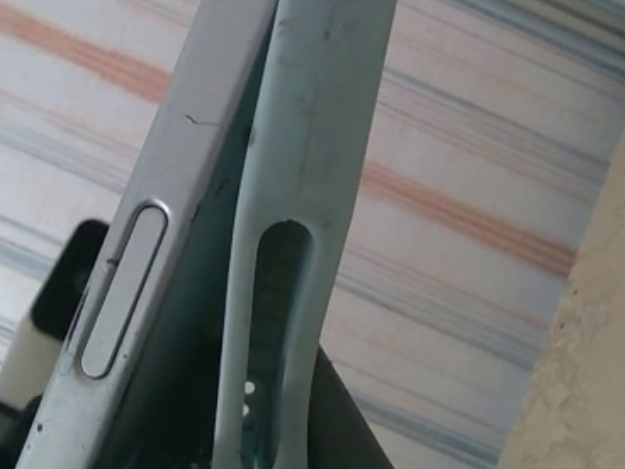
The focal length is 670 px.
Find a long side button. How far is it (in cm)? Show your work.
Position in the image: (148, 228)
Edges: (90, 376), (157, 207)
Size in the image = √((157 - 90)² + (376 - 207)²) = 182 px
True size ≈ 2.1 cm
Distance from the camera = focal length × true size / size in the image = 670 × 2.1 / 182 = 7.7 cm
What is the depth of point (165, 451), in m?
0.070
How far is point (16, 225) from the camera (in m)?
0.702
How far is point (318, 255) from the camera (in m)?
0.064
